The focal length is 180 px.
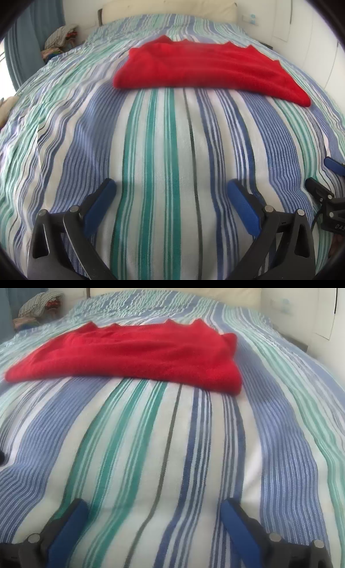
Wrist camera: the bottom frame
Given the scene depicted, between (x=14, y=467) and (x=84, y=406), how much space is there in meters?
0.079

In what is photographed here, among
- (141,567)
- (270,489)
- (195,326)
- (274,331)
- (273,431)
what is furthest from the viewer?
(274,331)

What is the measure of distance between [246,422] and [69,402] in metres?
0.155

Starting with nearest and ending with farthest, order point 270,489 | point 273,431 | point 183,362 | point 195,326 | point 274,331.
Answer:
point 270,489 → point 273,431 → point 183,362 → point 195,326 → point 274,331

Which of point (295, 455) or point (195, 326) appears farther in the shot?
point (195, 326)

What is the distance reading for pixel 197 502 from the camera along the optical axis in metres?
0.091

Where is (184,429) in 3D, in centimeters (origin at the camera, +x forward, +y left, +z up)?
(12.7, -0.9, -0.1)

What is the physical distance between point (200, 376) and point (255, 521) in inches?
5.30

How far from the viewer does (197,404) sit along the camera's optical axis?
0.148m

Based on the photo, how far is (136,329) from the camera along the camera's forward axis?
0.325 m

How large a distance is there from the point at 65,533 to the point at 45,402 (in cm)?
13.6

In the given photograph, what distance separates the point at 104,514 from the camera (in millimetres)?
82

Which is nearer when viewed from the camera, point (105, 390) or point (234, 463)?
point (234, 463)

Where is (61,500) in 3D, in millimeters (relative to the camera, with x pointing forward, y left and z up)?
(83, 65, -41)

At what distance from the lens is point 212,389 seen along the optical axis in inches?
6.38

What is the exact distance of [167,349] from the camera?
0.652 feet

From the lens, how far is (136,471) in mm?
100

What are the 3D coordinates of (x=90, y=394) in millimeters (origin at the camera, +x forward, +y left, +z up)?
(152, 75, 34)

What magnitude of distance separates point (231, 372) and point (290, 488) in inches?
4.92

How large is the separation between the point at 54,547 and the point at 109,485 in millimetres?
49

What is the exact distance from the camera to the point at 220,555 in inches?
2.74

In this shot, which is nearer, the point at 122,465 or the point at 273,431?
the point at 122,465

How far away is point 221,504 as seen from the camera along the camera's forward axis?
0.299 feet
